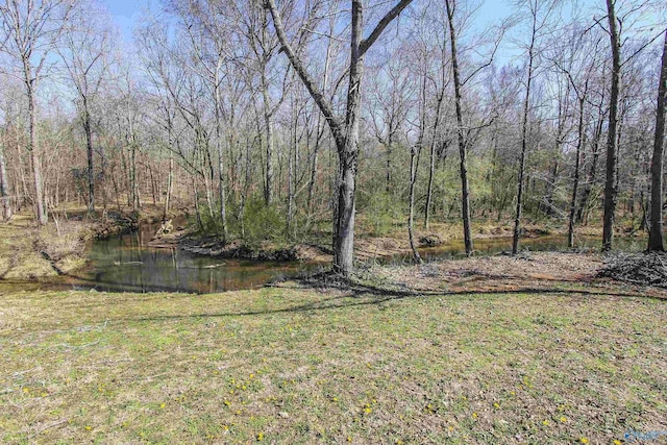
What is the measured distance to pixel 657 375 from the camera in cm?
337

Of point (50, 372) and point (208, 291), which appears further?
point (208, 291)

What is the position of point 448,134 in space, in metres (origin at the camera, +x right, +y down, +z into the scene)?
(4.13, -3.14, 12.40)

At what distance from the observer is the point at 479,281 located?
7348 millimetres

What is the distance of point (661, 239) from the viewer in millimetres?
7773

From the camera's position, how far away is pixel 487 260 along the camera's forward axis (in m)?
9.38

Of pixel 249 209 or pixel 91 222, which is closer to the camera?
pixel 249 209

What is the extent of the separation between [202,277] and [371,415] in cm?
1072

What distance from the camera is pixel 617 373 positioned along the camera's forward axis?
11.3ft

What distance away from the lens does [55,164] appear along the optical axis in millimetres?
25422

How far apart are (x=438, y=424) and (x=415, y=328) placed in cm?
199

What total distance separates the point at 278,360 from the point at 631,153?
70.8 ft

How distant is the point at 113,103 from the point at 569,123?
30.9 m

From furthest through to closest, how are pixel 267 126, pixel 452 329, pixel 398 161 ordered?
pixel 398 161 → pixel 267 126 → pixel 452 329

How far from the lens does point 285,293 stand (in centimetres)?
696

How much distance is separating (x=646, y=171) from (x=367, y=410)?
22.9 m

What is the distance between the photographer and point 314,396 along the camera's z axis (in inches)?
124

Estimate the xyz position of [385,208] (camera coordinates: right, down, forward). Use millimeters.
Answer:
(2931, -770, 19641)

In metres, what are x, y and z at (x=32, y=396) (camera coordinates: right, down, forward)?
(-2.61, 1.51, 3.01)

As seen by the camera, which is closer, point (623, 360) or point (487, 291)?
point (623, 360)

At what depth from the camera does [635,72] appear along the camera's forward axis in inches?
568

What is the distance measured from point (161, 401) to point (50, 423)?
0.76m

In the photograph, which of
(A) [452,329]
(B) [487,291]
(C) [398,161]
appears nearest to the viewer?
(A) [452,329]
